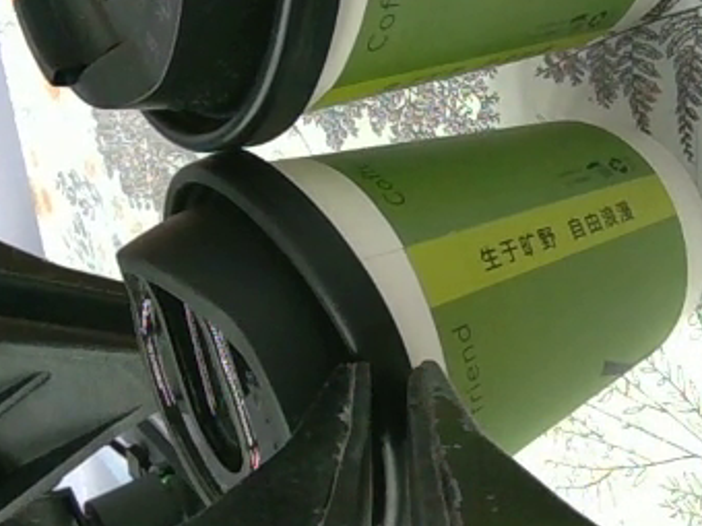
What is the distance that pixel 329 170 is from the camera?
6.31 inches

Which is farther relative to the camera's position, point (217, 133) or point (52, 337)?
point (52, 337)

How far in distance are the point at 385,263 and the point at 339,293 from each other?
12mm

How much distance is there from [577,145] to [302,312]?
8.3cm

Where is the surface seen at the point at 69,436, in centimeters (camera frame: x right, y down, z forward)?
(-7.1, 4.4, 23.0)

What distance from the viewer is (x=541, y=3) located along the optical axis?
0.537 feet

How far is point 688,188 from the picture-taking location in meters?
0.208

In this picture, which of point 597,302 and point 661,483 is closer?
point 597,302

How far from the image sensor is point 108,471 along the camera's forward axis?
0.684 meters

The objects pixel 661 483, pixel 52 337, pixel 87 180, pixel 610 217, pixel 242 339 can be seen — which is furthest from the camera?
pixel 87 180

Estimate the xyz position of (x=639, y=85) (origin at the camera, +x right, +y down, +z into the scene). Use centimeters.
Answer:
(7.2, -4.4, 21.9)

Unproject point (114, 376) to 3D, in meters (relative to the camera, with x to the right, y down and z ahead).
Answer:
(-0.056, 0.027, 0.214)

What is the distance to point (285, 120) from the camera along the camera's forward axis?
0.143 meters

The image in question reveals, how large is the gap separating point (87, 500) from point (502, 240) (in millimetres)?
513

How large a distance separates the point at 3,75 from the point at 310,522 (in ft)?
2.522

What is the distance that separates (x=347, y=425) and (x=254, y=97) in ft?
0.183

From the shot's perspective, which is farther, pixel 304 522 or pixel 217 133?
pixel 217 133

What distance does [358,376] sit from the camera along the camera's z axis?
0.423 feet

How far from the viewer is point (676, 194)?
203mm

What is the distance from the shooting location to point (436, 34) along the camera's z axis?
0.494ft

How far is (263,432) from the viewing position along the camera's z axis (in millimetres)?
148

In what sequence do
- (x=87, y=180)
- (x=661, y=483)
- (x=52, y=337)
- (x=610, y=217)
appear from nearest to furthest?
(x=610, y=217) → (x=52, y=337) → (x=661, y=483) → (x=87, y=180)

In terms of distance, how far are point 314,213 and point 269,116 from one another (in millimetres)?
18
